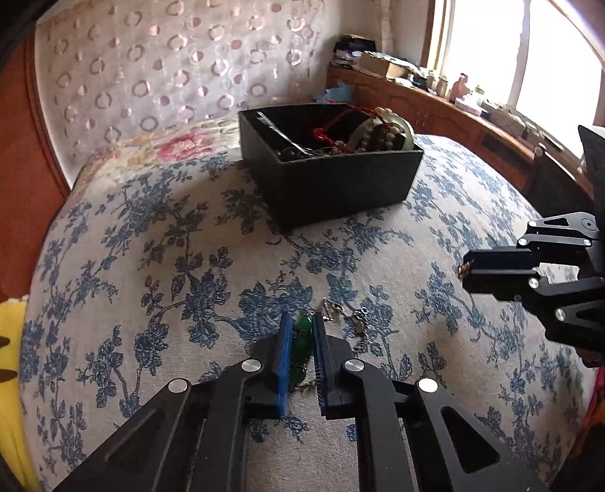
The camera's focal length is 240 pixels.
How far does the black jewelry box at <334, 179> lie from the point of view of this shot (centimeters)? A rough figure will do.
16
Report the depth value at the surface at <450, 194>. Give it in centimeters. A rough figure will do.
23
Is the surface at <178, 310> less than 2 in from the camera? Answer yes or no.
No.
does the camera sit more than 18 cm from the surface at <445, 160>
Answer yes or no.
Yes.
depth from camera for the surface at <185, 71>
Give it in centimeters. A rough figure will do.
130
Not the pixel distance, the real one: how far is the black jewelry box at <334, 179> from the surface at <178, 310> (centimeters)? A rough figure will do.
13
